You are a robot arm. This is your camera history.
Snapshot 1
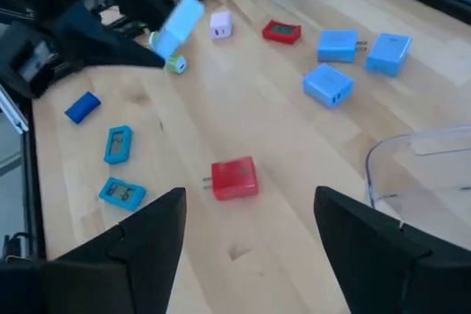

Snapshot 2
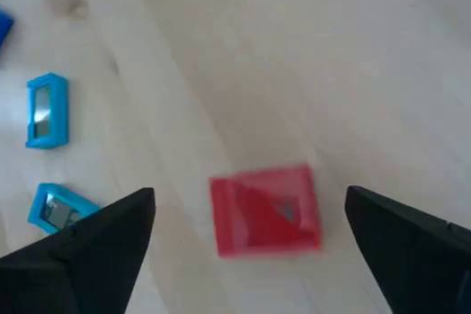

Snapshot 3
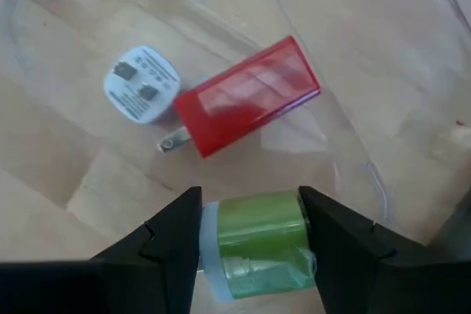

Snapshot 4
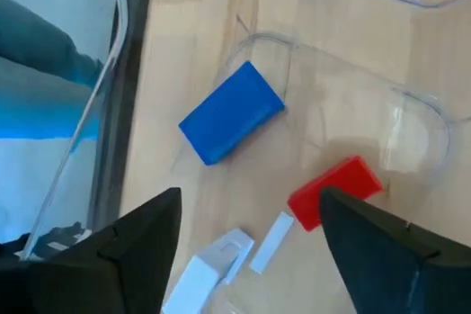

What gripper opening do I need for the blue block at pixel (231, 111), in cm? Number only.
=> 3.6
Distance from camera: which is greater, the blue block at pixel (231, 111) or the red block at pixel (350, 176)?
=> blue block
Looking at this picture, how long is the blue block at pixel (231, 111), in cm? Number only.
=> 6.2
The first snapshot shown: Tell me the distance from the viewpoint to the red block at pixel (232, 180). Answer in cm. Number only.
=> 37.3
